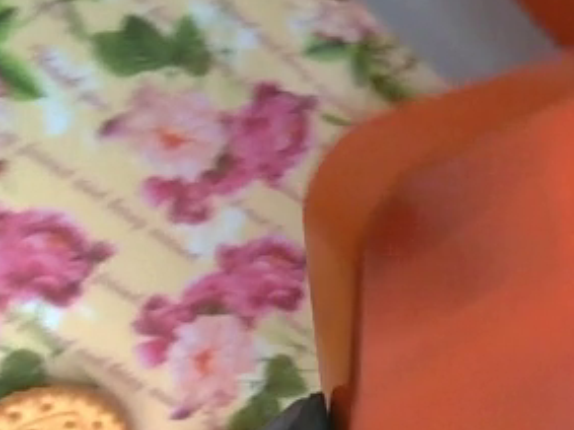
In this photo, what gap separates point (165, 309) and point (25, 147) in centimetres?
6.3

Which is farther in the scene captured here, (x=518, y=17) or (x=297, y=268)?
(x=518, y=17)

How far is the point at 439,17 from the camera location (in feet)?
1.130

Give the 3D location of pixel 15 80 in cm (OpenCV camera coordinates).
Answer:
(-7.5, -3.7, 28.1)

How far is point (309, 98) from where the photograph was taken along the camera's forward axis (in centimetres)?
31.8

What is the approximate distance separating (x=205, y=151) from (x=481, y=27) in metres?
0.127

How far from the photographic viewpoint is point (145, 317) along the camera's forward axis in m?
0.296

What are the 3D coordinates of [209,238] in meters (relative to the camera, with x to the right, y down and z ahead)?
(-0.024, 0.008, 0.304)

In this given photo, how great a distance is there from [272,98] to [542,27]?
5.06 inches

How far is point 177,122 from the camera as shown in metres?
0.300

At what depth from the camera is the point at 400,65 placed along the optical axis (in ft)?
1.071

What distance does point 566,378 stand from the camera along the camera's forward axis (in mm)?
186

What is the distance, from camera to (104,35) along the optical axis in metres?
0.291

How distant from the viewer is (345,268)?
123mm

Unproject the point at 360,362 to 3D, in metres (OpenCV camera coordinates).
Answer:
(0.012, 0.023, 0.138)

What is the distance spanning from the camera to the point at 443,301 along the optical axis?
0.481ft

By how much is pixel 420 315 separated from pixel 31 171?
169 millimetres

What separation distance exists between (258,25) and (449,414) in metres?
0.181

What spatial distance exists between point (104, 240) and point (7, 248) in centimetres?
2.7
